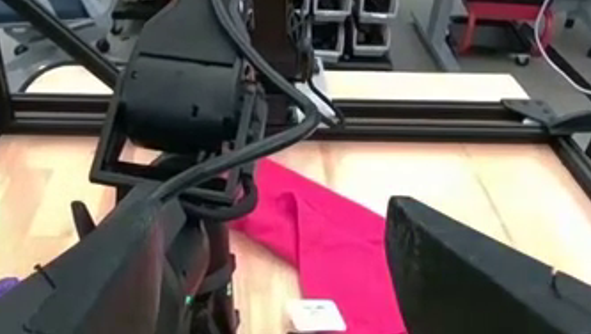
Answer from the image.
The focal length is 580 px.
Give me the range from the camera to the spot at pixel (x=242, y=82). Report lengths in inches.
11.9 inches
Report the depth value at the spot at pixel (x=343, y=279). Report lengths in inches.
22.5 inches
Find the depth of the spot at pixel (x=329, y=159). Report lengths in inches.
28.7 inches
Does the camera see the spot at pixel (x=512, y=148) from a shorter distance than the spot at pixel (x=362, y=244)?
no
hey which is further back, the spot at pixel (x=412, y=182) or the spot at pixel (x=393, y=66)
the spot at pixel (x=393, y=66)
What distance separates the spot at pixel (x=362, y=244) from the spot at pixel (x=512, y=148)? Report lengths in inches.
11.4 inches
